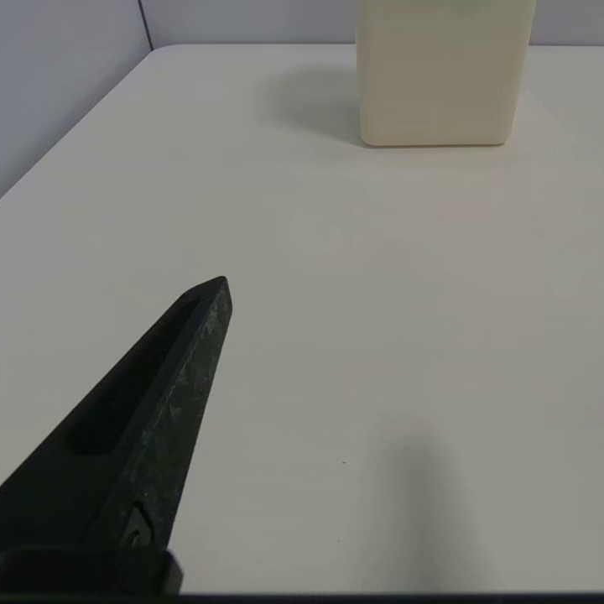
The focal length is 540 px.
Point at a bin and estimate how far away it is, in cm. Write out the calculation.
Location: (442, 76)
Edge pixels: (358, 73), (521, 73)
Apparent size = 521 − 358 = 163 px
Actual size ≈ 10.8 cm
Depth = focal length × actual size / apparent size = 540 × 10.8 / 163 = 35.8 cm
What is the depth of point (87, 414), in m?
0.08
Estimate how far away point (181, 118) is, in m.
0.44
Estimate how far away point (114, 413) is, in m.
0.08
